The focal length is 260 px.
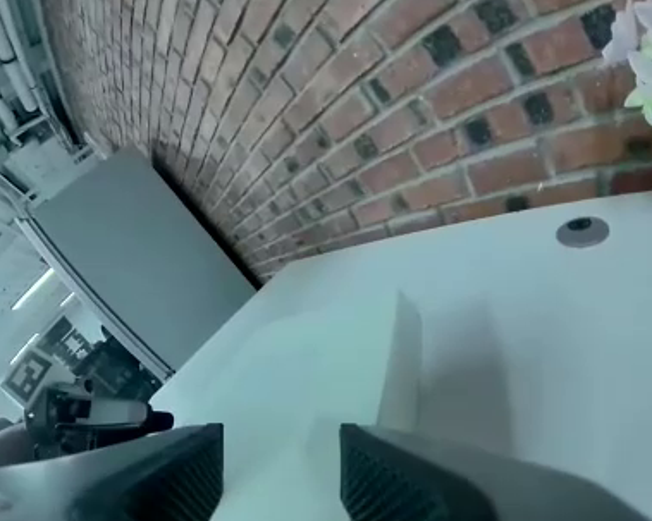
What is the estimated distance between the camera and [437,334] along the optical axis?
0.259 meters

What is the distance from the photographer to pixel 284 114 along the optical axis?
496mm

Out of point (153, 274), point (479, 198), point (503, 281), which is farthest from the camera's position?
point (153, 274)

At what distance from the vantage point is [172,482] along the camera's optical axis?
2.02 inches

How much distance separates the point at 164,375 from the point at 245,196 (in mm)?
731

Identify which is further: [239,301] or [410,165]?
[239,301]

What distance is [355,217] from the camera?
0.577 meters

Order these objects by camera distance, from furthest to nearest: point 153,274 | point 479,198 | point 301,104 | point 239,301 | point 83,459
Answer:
point 239,301
point 153,274
point 301,104
point 479,198
point 83,459

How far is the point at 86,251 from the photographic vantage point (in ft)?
2.312

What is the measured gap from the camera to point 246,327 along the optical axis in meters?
0.582

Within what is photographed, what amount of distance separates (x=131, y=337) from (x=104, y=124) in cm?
125.9

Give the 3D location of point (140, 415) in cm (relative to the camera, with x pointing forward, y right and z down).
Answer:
(18.1, -17.4, 14.7)

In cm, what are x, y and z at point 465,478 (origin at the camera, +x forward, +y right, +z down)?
(5.0, 3.8, 5.2)

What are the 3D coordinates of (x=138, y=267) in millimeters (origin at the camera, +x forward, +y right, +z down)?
(819, -695, 9)

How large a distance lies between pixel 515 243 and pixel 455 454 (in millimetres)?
307

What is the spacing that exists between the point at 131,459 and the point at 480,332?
27.0 centimetres

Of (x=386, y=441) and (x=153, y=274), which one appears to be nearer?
(x=386, y=441)

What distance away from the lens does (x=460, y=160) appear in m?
0.371

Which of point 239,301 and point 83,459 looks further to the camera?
point 239,301

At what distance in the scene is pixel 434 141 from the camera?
376 millimetres

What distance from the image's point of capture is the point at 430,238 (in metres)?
0.429

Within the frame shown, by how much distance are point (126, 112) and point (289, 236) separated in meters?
0.929

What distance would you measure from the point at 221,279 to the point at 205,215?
1.029 feet
